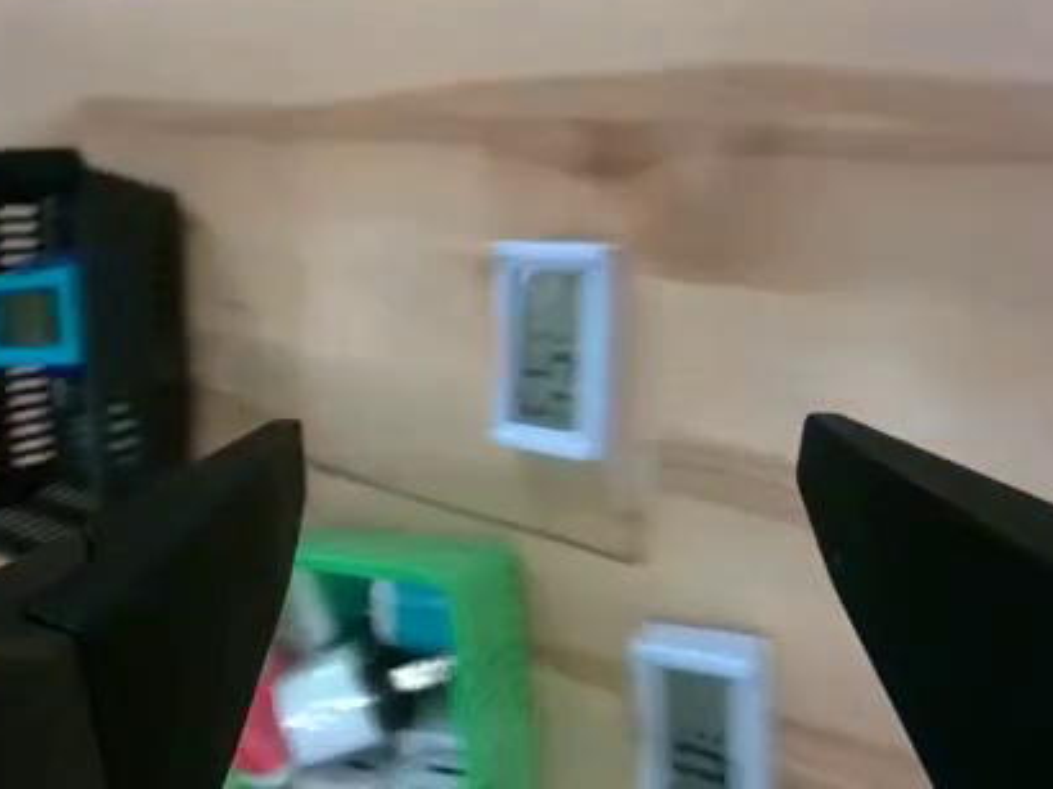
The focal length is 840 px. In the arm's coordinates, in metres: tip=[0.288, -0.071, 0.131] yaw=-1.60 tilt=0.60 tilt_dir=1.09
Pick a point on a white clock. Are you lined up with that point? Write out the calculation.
White clock: at (553, 278)
Going straight down, the gripper lands at: (807, 343)
Gap right in the picture ~ -0.070 m
Gap up in the picture ~ 0.016 m
Picture right, in the arm's axes = (cos(yaw), sin(yaw)) = (cos(-1.60), sin(-1.60)) = (-0.029, -1.000)
Picture up, in the arm's axes = (-sin(yaw), cos(yaw)) = (1.000, -0.029)
Move = gap right * picture right + gap up * picture up = -0.070 * (-0.029, -1.000) + 0.016 * (1.000, -0.029) = (0.018, 0.070) m
Target = tip + move = (0.288, -0.071) + (0.018, 0.070) = (0.306, -0.001) m
Length of the move = sqrt(0.018**2 + 0.070**2) = 0.072 m
Lined up (within 0.02 m)? 0.072 >= 0.02, so no
